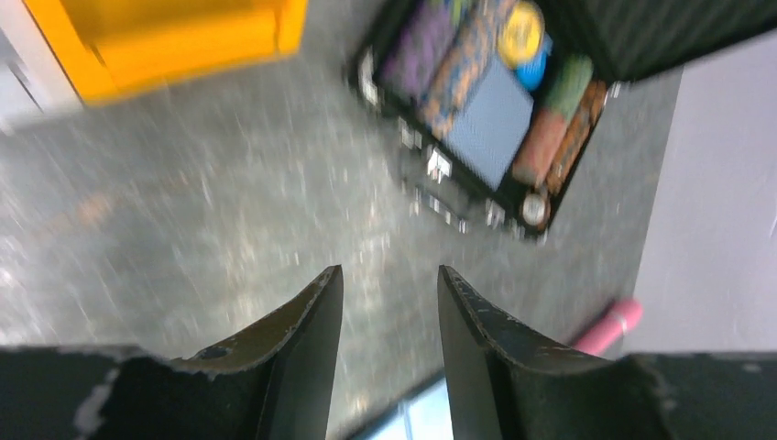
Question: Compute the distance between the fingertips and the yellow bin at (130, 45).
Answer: Around 165 millimeters to the yellow bin.

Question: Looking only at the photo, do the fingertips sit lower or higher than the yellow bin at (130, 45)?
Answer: The fingertips are lower in the photo.

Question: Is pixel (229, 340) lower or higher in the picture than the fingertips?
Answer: In the picture, pixel (229, 340) appears lower than the fingertips.

